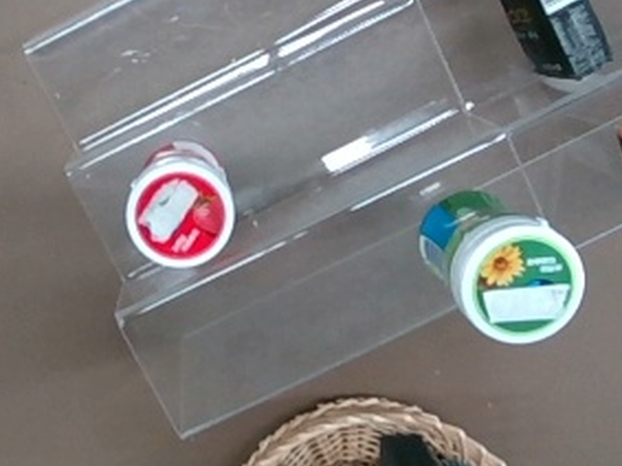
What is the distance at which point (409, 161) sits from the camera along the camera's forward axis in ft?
1.897

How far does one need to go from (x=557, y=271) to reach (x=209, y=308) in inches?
11.36

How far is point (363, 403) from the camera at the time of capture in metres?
0.625

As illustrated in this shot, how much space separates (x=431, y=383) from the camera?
0.639m

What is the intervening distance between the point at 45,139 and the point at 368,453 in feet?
1.021

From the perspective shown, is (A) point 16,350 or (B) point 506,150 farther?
(A) point 16,350

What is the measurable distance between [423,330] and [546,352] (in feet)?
0.279

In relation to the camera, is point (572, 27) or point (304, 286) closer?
point (572, 27)

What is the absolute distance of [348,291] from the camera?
577 millimetres

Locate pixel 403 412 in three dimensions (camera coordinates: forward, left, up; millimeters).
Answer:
(617, -60, -120)

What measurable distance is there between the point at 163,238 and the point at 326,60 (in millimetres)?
207

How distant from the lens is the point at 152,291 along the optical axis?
0.506 metres

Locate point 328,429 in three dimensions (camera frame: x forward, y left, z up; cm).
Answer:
(60.6, -1.0, -13.1)

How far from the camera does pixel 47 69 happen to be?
0.546 metres

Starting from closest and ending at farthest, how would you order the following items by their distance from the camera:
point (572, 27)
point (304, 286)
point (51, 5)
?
1. point (572, 27)
2. point (51, 5)
3. point (304, 286)

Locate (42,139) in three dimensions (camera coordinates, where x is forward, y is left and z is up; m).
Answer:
(0.559, 0.177, 0.061)

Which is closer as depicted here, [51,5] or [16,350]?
[51,5]

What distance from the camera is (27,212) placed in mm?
573

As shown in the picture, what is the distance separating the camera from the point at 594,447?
0.663m

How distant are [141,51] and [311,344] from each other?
0.214 metres

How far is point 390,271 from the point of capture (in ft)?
1.865

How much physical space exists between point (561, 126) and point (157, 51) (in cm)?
25.4

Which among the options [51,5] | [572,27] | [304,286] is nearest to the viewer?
[572,27]
